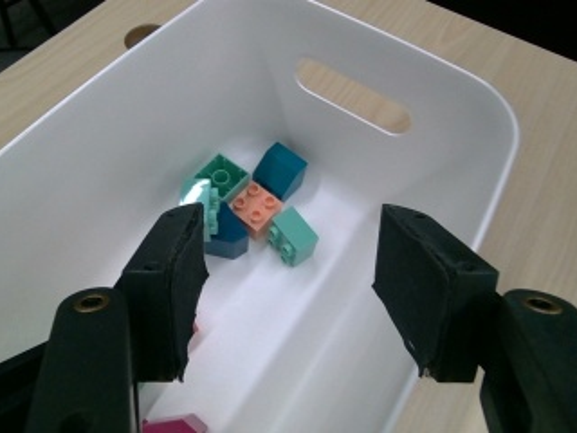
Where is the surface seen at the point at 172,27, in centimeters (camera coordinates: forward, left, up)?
(20.6, 6.3, 10.2)

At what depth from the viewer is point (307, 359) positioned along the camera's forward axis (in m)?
0.268

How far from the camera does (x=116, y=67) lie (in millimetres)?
189

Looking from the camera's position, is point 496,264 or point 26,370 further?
point 496,264

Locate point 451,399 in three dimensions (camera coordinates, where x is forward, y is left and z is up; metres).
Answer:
(0.270, -0.109, -0.123)

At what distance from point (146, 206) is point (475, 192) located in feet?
0.682

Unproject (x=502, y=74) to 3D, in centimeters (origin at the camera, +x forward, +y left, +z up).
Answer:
(42.7, -22.4, 14.9)

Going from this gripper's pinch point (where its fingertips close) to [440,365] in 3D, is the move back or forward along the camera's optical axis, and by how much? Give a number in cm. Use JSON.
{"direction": "back", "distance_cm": 4.2}

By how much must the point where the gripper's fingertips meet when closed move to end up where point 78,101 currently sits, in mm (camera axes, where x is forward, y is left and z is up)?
(66, 102, 62)

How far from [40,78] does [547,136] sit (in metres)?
0.500

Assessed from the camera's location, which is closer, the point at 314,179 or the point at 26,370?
the point at 26,370

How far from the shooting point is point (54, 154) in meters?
0.183

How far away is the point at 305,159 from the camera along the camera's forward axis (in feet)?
1.071

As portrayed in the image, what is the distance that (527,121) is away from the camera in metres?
0.397

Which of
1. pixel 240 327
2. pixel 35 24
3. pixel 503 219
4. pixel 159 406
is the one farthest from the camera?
pixel 35 24

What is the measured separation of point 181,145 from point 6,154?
12.2cm

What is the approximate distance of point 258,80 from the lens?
27.9cm

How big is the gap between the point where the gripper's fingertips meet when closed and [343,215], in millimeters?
212

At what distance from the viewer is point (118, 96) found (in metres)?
0.200

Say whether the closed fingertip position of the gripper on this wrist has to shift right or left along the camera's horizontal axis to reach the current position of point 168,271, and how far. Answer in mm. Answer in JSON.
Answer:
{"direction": "left", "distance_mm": 24}

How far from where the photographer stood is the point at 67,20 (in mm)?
1304

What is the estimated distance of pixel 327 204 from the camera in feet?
1.067

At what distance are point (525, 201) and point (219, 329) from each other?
0.923ft

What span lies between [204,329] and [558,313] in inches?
9.37

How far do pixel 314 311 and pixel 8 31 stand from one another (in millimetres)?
1495

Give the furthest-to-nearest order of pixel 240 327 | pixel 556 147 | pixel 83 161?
pixel 556 147 → pixel 240 327 → pixel 83 161
